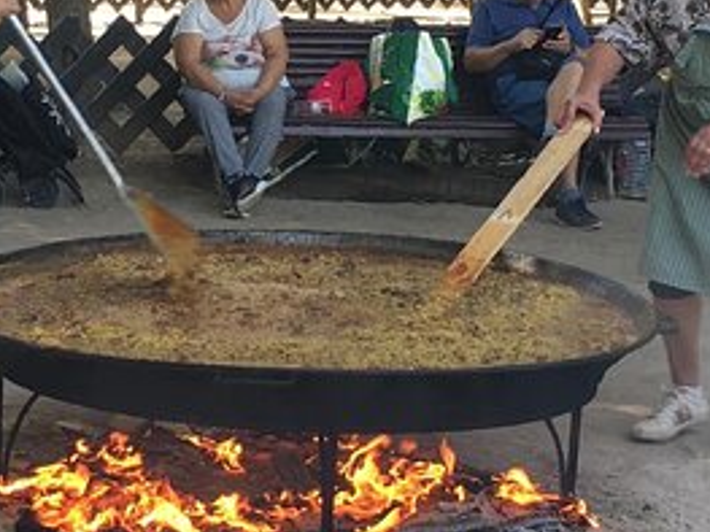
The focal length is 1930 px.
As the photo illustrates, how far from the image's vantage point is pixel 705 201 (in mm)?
5268

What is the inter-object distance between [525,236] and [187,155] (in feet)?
7.72

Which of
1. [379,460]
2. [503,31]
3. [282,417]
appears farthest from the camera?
[503,31]

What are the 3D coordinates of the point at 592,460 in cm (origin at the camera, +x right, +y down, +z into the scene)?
(65, 53, 535)

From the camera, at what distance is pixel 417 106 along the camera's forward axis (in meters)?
9.26

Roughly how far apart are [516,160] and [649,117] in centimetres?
73

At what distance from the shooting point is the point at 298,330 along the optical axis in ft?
14.7

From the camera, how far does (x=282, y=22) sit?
371 inches

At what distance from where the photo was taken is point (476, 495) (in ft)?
15.9

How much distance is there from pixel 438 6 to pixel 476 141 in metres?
14.4

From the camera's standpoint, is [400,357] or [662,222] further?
[662,222]

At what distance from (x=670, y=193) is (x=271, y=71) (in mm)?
3889

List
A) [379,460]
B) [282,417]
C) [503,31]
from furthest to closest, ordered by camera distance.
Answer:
[503,31]
[379,460]
[282,417]

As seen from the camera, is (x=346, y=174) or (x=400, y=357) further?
(x=346, y=174)

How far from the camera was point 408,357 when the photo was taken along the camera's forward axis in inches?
166

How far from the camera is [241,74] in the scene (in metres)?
9.05

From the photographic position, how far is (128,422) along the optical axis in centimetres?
535

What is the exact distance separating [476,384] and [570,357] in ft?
0.87

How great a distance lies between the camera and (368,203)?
9.49 meters

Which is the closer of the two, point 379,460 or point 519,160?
point 379,460

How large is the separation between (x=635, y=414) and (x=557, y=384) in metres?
1.70

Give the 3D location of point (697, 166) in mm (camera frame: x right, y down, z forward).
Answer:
(860, -253, 4921)

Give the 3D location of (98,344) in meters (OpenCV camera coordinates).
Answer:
(-0.56, 0.17, 4.22)
